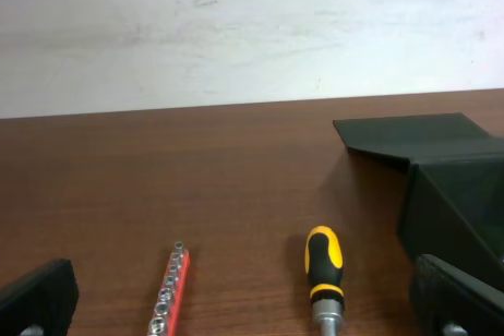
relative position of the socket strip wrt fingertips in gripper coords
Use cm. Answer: left 5.7 centimeters; down 14.4 centimeters; forward 10.5 centimeters
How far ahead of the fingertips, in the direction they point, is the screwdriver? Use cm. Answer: 15.3 centimeters
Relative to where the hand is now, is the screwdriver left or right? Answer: right
